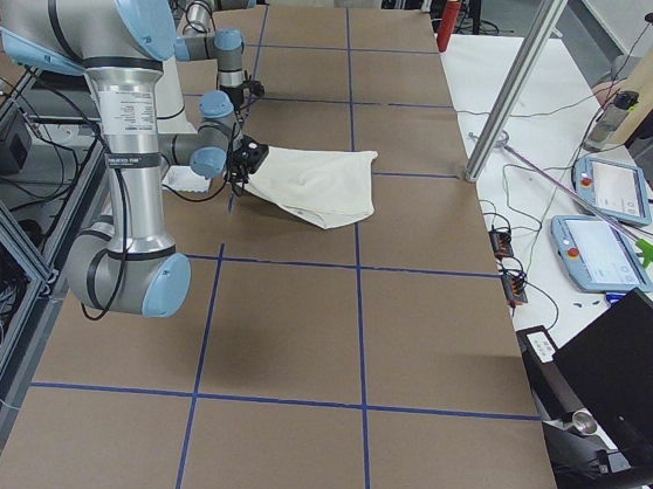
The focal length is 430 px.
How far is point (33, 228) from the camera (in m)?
2.238
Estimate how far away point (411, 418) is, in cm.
99.1
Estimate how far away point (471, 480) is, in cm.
91.5
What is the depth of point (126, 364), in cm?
106.6
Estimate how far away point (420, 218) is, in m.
1.351
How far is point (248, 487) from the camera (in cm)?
91.1
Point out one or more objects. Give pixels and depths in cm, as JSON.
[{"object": "red fire extinguisher", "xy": [445, 34], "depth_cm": 206.5}]
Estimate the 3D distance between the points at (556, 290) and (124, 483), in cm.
130.0
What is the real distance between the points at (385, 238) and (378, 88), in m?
0.805
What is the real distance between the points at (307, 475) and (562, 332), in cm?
85.1
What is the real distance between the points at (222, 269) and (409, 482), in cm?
70.4
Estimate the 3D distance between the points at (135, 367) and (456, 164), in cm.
121.6
